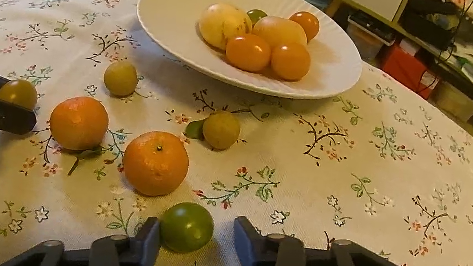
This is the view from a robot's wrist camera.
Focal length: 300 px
How wide is the orange fruit near (155, 160) from the gripper's point of view?

0.038 m

Between the green tomato near (255, 15) and the orange fruit near (155, 160), how far is it?

0.200 m

The white ribbed plate near (171, 7) from the green round fruit near (184, 225), distance?

0.214 m

